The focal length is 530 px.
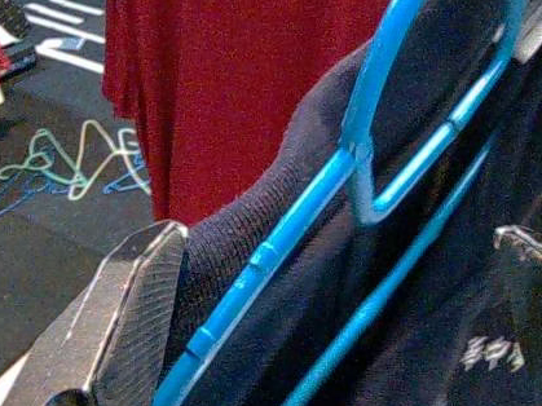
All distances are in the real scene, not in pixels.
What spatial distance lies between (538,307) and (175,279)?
2.56 inches

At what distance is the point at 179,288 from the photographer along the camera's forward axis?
4.42 inches

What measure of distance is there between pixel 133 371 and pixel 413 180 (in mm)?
95

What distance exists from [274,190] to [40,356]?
0.067 metres

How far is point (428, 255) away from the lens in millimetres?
177

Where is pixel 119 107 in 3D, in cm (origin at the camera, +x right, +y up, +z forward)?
(-24.9, 15.8, 87.6)

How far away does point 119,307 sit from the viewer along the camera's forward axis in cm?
7.9

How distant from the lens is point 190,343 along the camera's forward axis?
0.109 metres

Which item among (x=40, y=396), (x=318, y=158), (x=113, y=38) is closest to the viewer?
(x=40, y=396)

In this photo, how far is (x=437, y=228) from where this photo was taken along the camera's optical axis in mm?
172

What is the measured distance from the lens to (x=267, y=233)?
0.124 meters

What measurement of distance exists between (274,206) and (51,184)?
1203 millimetres

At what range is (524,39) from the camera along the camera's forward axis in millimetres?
165

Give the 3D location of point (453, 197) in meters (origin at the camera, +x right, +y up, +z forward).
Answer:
(0.061, 0.002, 0.174)

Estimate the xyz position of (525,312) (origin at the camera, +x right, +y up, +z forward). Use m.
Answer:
(0.047, -0.020, 0.096)

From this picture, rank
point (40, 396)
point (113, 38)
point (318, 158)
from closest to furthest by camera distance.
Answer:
point (40, 396) → point (318, 158) → point (113, 38)

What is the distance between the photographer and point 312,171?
0.130 meters

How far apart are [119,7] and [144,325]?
783mm

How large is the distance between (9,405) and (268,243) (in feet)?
0.191

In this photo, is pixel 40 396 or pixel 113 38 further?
pixel 113 38

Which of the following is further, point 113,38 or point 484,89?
point 113,38

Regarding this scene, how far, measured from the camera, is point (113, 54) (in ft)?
2.754

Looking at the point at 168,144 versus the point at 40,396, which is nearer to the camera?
the point at 40,396
